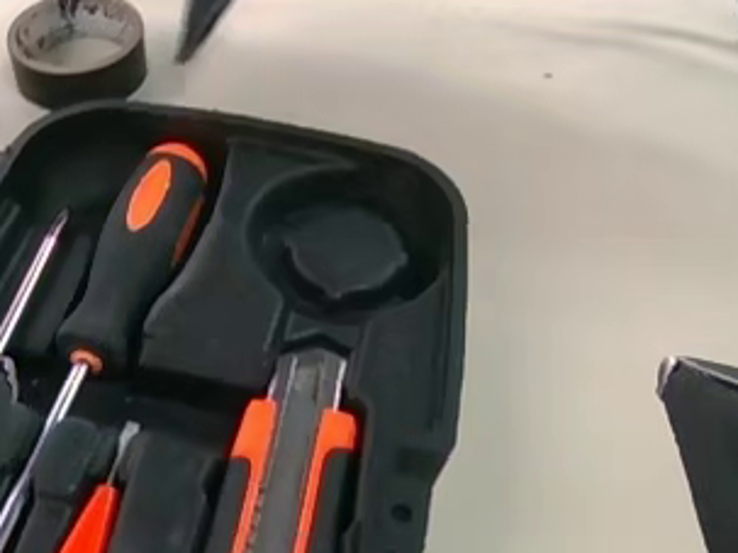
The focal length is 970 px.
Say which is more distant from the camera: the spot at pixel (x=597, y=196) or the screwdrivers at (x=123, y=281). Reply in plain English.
That's the spot at pixel (x=597, y=196).
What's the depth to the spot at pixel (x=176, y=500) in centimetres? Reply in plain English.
About 21.8 cm from the camera.
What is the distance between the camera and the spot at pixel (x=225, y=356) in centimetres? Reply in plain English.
24.7 cm from the camera.
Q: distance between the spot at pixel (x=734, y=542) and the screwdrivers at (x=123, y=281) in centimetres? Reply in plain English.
It comes to 19.5 cm.
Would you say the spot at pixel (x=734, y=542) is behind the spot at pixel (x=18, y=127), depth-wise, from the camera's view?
No.
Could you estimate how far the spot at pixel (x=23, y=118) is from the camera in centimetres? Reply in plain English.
Maybe 33.6 cm.
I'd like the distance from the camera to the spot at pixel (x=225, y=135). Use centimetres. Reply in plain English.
Its depth is about 29.9 cm.
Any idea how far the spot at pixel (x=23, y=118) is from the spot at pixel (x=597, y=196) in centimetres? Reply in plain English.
About 20.0 cm, straight-line.
